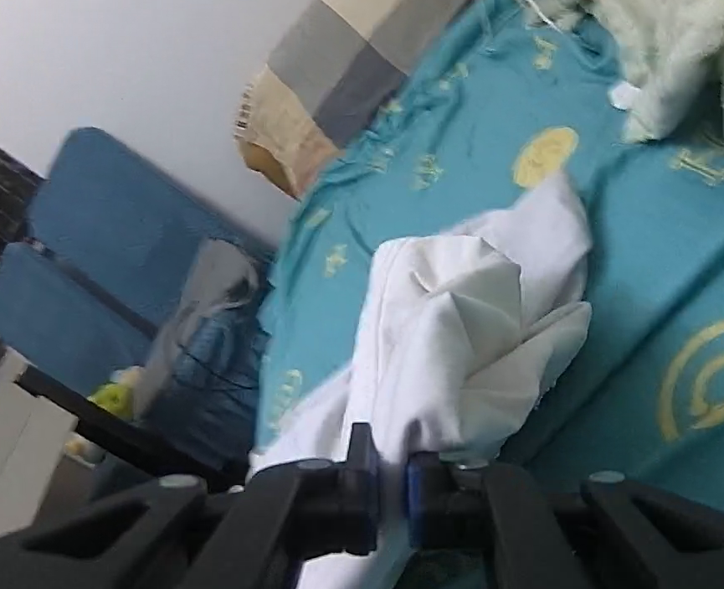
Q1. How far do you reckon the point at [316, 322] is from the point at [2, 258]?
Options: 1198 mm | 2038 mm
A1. 1198 mm

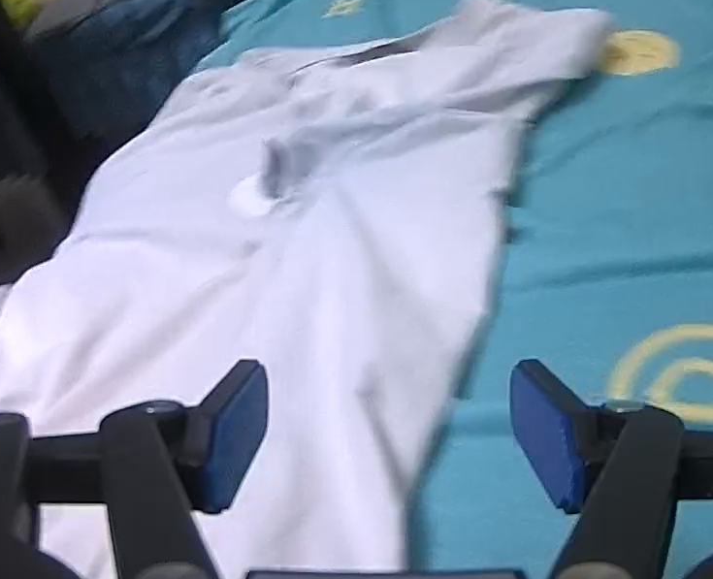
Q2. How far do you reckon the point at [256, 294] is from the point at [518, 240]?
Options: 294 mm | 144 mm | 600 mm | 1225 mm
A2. 144 mm

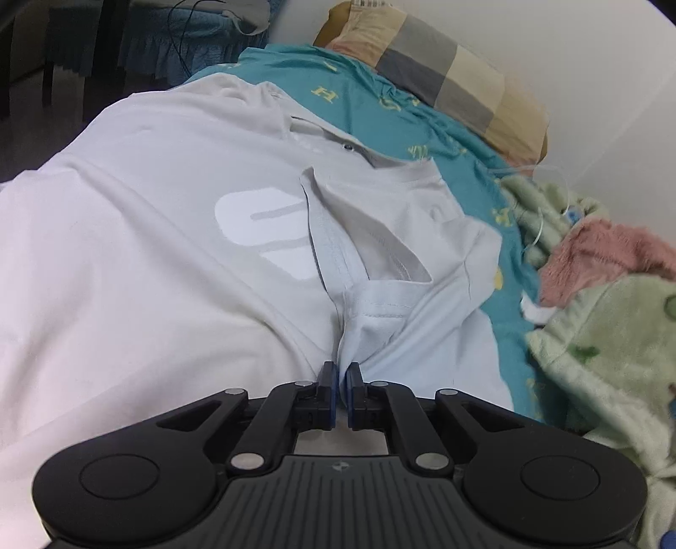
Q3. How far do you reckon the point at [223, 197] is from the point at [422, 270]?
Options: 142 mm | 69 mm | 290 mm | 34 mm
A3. 142 mm

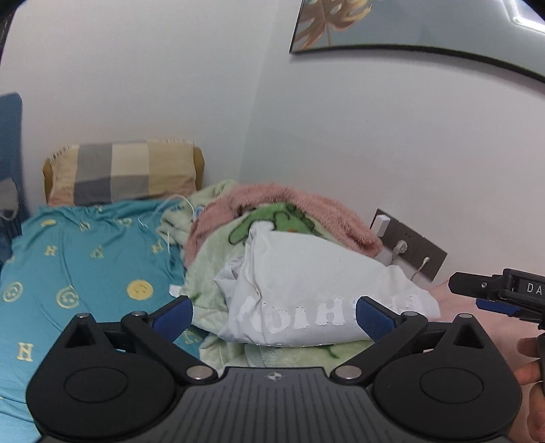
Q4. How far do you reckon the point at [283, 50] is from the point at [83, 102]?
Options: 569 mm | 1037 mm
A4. 1037 mm

